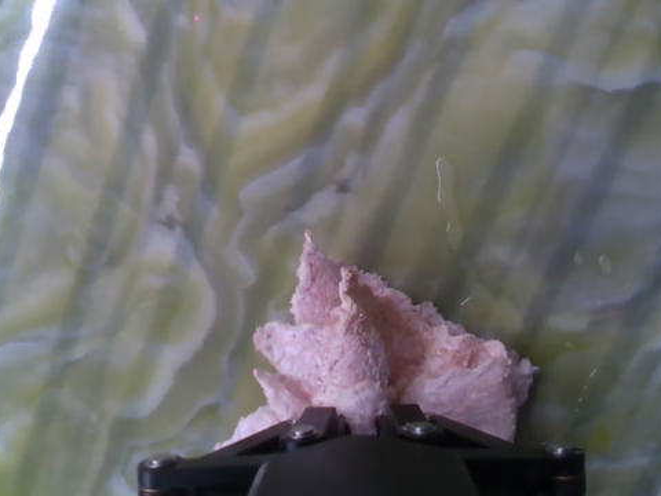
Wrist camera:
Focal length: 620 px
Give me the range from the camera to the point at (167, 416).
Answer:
Roughly 30.8 cm from the viewpoint.
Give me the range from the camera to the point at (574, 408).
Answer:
Roughly 28.0 cm from the viewpoint.
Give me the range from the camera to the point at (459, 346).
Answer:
Roughly 21.8 cm from the viewpoint.
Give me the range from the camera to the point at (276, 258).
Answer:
Roughly 28.6 cm from the viewpoint.
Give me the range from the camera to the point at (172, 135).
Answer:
Roughly 28.1 cm from the viewpoint.
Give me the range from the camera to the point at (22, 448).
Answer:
Roughly 32.3 cm from the viewpoint.
